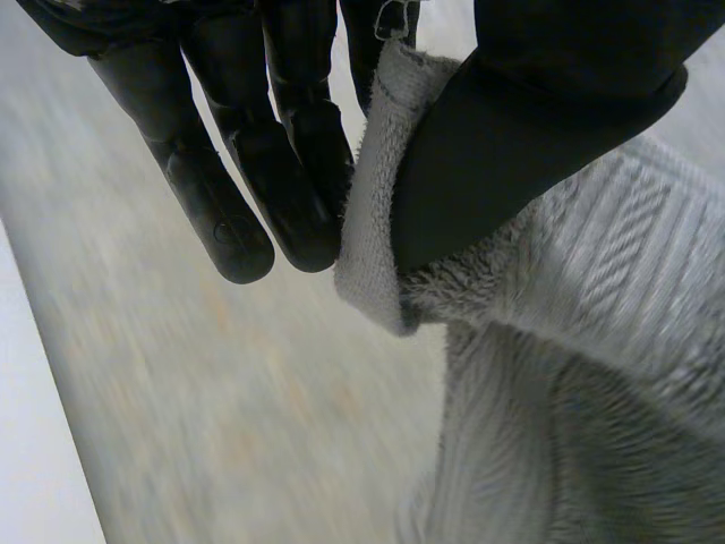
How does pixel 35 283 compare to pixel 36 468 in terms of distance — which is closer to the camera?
pixel 36 468

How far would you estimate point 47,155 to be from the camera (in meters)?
0.651

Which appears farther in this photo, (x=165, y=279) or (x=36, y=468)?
(x=165, y=279)

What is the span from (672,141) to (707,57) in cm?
17.1

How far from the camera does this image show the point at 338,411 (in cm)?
55.9

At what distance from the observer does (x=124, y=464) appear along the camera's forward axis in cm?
54.2

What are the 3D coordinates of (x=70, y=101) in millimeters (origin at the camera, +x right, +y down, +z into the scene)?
(-448, -267, 674)

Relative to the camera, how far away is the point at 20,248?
2.009 ft

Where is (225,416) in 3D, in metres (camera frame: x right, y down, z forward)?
(-0.173, 0.177, 0.557)

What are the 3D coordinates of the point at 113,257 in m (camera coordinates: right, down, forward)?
(-0.345, -0.025, 0.610)

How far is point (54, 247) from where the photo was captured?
2.016ft

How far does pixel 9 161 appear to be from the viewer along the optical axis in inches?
25.53

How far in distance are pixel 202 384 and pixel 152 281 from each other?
15.8cm

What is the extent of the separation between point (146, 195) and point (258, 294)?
0.223m

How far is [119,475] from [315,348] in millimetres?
282

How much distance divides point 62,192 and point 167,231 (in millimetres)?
171

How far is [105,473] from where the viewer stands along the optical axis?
1.770 ft

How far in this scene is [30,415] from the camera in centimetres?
49.3

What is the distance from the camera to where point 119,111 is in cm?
67.1

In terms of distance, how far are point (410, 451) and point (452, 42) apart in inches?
24.25
